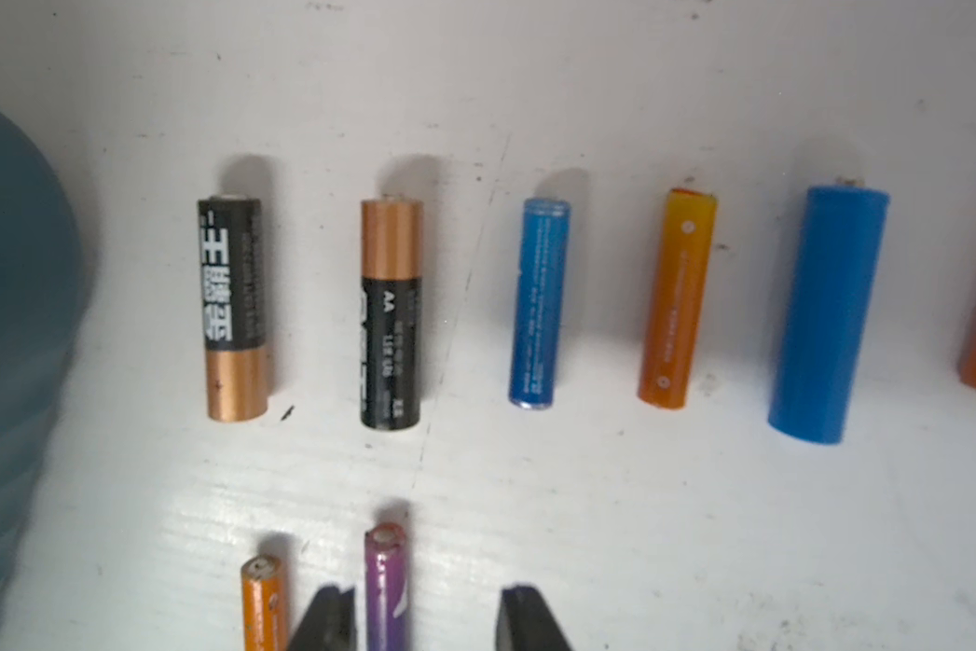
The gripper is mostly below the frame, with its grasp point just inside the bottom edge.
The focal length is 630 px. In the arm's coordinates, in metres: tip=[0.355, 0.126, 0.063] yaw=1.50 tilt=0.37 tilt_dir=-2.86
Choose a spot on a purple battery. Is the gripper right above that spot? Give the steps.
Purple battery: at (387, 541)
Where the gripper would land: (445, 461)
Error right in the picture ≈ -0.014 m
Error up in the picture ≈ -0.018 m
Picture right, in the arm's axes = (cos(yaw), sin(yaw)) = (cos(1.50), sin(1.50)) = (0.071, 0.997)
Picture up, in the arm's axes = (-sin(yaw), cos(yaw)) = (-0.997, 0.071)
Move = error right · picture right + error up · picture up = -0.014 · (0.071, 0.997) + (-0.018) · (-0.997, 0.071) = (0.017, -0.015) m
Goal = tip + move = (0.355, 0.126) + (0.017, -0.015) = (0.372, 0.111) m
Length of the move = √(0.017² + (-0.015)²) = 0.023 m
Lined up (within 0.02 m)? 0.023 ≥ 0.02, so no
